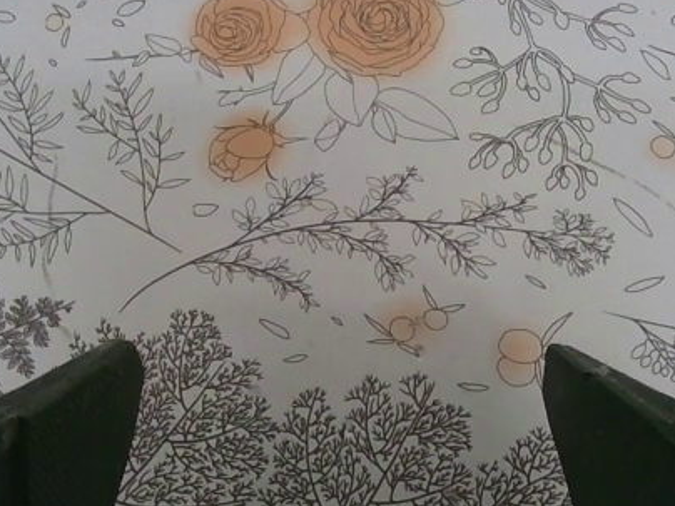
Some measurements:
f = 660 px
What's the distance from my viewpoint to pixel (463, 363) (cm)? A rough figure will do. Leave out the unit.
17
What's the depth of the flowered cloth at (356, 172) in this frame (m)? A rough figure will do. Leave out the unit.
0.18
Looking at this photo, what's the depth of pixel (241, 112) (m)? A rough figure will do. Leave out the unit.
0.19
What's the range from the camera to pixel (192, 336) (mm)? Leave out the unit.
172
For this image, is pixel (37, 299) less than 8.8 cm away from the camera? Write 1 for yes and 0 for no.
0
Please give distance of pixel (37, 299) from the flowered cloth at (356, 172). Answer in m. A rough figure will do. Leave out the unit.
0.09
